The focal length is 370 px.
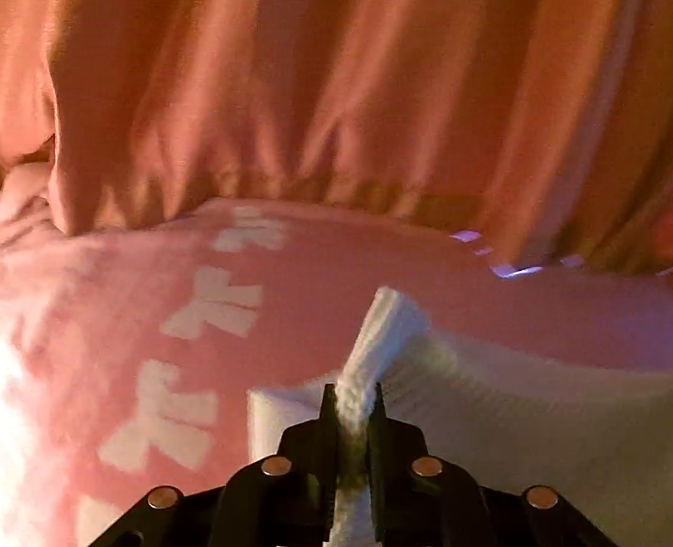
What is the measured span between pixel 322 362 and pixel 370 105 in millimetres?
285

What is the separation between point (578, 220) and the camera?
1.621 feet

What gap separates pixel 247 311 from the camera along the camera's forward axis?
14.74 inches

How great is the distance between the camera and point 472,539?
0.050 metres

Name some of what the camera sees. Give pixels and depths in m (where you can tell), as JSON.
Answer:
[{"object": "orange satin-looking curtain", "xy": [354, 73], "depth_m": 0.370}, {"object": "fuzzy pink blanket", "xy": [415, 291]}]

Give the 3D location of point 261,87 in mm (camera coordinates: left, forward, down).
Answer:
(80, 349, -194)

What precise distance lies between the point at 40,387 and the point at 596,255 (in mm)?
775

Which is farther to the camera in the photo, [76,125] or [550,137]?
[550,137]

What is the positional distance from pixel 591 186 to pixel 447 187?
0.752 ft

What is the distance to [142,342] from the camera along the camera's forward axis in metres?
0.317

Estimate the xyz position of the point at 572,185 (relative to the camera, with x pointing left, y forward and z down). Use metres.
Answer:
(-0.300, 0.400, -0.118)

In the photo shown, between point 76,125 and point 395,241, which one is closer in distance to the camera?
point 76,125

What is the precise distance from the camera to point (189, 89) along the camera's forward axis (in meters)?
0.336

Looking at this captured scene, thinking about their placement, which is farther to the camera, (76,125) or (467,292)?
(467,292)

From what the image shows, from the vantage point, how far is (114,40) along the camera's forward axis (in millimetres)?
264

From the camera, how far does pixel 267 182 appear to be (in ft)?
1.518

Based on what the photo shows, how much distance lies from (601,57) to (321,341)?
0.457 m

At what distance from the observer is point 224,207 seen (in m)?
0.484
